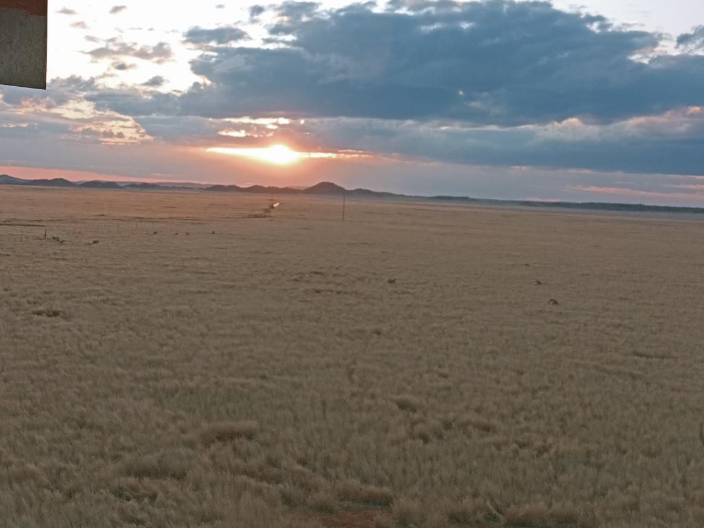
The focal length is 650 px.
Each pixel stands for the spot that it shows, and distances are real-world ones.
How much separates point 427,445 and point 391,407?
142 centimetres

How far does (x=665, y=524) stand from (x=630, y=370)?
6.21 m

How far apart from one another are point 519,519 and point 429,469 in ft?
3.79

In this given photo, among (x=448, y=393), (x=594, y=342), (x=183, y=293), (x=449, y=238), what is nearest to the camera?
(x=448, y=393)

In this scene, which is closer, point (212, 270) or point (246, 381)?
point (246, 381)

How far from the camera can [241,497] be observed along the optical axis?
601cm

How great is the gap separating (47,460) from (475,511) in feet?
13.8

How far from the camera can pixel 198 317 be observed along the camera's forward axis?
1486 cm

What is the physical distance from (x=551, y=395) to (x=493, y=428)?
2.00 metres

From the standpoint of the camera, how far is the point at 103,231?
40.5 metres

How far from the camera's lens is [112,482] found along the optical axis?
6.14 metres

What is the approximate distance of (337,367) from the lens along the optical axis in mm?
10961

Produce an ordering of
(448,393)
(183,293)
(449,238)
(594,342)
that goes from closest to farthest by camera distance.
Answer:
1. (448,393)
2. (594,342)
3. (183,293)
4. (449,238)

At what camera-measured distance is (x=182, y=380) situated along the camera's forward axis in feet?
32.2

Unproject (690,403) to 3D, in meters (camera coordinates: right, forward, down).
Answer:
(4.86, 9.80, 2.00)

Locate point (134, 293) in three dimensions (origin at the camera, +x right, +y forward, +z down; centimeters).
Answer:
(-598, 1762, 82)

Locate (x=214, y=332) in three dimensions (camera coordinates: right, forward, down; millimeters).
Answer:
(-2839, 13308, 1401)

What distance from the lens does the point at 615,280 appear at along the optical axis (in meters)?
25.7

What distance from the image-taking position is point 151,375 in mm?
9948

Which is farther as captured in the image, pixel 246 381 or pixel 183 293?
pixel 183 293

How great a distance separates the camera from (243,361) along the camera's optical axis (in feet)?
36.2

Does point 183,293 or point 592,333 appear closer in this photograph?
point 592,333

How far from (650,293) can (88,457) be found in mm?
20197
